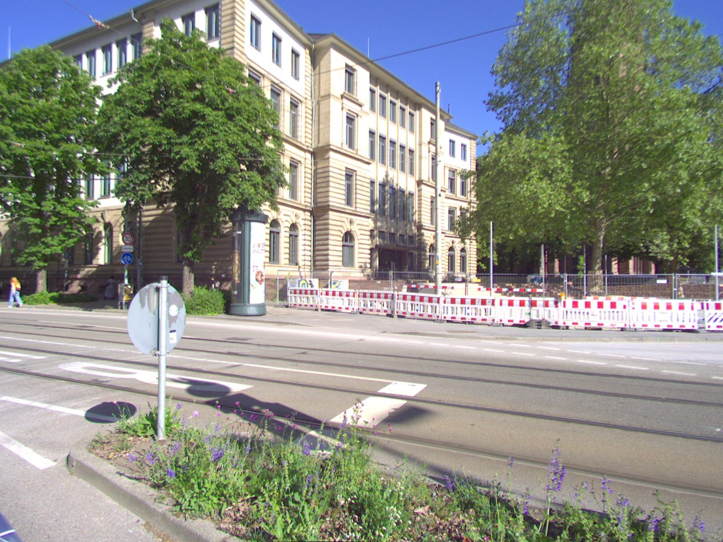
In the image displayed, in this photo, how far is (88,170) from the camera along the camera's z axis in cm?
2630

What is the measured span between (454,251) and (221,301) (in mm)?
39407

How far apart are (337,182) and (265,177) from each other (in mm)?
14798

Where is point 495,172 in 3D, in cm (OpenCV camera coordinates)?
(931, -667, 3227)

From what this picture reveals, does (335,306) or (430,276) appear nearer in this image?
(335,306)

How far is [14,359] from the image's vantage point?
8.08 metres

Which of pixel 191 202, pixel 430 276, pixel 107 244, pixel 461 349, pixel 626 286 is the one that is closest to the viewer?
pixel 461 349

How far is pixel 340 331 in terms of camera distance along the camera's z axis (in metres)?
15.0

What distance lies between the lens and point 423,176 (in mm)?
46444

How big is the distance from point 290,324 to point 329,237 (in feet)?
58.4

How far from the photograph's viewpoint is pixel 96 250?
104 ft

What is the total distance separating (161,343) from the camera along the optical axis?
10.5 metres

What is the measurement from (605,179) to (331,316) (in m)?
18.6

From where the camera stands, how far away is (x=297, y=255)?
3361 centimetres

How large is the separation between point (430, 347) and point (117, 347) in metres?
7.27

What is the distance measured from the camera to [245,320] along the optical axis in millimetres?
17739

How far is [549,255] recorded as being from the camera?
240 feet

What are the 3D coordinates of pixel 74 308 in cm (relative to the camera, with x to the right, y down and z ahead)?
(-1565, 200, 2346)

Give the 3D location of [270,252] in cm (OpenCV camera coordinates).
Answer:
(-626, -125, 3066)

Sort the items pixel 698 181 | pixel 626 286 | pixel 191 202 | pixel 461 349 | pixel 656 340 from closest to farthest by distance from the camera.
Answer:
pixel 461 349, pixel 656 340, pixel 191 202, pixel 698 181, pixel 626 286

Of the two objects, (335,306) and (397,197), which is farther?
(397,197)

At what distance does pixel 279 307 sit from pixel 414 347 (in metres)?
14.4

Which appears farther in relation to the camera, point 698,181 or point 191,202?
point 698,181
